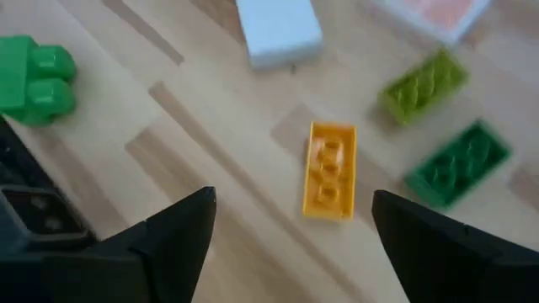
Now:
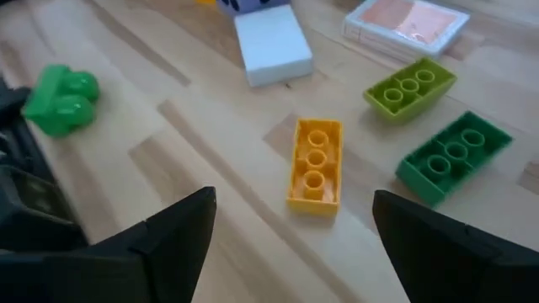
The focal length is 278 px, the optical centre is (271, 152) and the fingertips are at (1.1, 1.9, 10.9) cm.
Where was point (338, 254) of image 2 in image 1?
[346, 254]
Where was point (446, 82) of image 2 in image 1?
[461, 82]
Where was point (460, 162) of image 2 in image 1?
[464, 174]
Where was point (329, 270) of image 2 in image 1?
[338, 269]
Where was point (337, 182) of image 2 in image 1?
[352, 195]
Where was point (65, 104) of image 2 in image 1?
[41, 92]
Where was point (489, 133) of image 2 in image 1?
[494, 146]
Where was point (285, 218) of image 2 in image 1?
[296, 220]
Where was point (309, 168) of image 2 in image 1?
[324, 177]
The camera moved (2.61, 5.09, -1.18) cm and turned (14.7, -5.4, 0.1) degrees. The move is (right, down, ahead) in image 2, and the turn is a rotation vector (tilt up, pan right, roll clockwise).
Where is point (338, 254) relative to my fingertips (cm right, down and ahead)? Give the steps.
Same point in image 1: (346, 254)
Lens distortion: small
Without the rotation = (346, 254) rotated by (-14.7, 5.4, -0.1) degrees = (389, 351)
Disparity in y = 351 - 254 = 97 px
Pixels from centre = 351 - 152 = 199 px
Depth = (focal length * move down - pixels from centre * move ahead) / disparity = (278 * 5.09 - 199 * (-1.18)) / 97 = (1415.02 - (-234.82)) / 97 = 1649.84 / 97 = 17.0 cm
Right of the camera = (x - centre x) * depth / focal length = (338 - 271) * 17.0 / 278 = 4.1 cm
Down from the camera = (y - centre y) * depth / focal length = (254 - 152) * 17.0 / 278 = 6.2 cm
Offset = (right, down, depth) - fingertips = (4.1, 6.2, 17.0) - (1.1, 1.9, 10.9) = (3.0, 4.3, 6.1) cm
Between the fingers? no
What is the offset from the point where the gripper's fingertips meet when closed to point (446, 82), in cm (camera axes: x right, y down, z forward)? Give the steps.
Same point in image 1: (461, 82)
Lens distortion: small
Without the rotation = (461, 82) rotated by (-14.7, 5.4, -0.1) degrees = (495, 152)
Disparity in y = 152 - 82 = 70 px
Pixels from centre = 152 - 152 = 0 px
Depth = (focal length * move down - pixels from centre * move ahead) / disparity = (278 * 5.09 - 0 * (-1.18)) / 70 = (1415.02 - 0) / 70 = 1415.02 / 70 = 20.2 cm
Right of the camera ≈ 12.9 cm
Down from the camera ≈ -5.2 cm
Offset = (right, down, depth) - fingertips = (12.9, -5.2, 20.2) - (1.1, 1.9, 10.9) = (11.8, -7.1, 9.3) cm
Between the fingers? no
